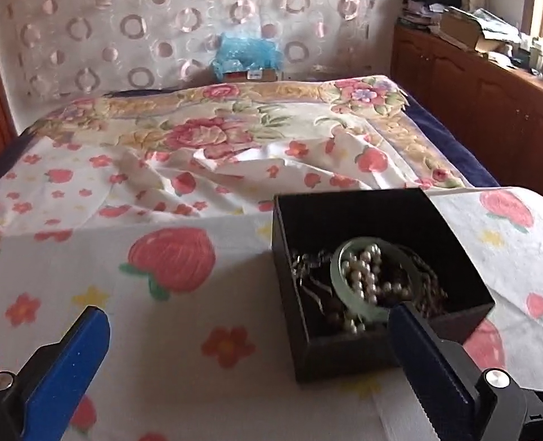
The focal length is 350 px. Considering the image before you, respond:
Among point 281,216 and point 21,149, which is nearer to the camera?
point 281,216

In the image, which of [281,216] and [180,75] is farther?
[180,75]

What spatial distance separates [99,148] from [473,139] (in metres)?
1.643

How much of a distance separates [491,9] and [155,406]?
2325 mm

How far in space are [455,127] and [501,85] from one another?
40.4 cm

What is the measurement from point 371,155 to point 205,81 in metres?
1.478

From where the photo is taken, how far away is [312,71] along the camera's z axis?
1975 mm

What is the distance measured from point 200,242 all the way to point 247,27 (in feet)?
6.124

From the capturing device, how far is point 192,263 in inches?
11.08

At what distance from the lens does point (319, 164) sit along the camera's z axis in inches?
35.29

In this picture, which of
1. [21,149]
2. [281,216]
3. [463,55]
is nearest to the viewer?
[281,216]

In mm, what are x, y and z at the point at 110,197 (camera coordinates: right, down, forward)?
(-384, -53, 765)

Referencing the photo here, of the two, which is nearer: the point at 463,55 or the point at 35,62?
the point at 463,55

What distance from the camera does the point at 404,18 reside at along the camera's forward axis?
6.011ft

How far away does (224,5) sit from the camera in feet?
5.457

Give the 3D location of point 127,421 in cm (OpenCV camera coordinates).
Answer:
(-8.7, 12.6, 17.5)

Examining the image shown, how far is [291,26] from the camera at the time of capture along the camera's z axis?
180.1cm

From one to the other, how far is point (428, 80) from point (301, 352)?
1997 millimetres

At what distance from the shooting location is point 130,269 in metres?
0.272

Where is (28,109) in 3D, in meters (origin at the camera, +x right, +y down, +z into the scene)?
(-1.500, -0.687, 1.687)

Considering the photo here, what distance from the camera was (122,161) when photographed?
2.910 ft

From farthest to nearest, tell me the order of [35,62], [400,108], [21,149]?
[35,62], [400,108], [21,149]

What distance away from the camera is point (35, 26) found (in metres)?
1.396
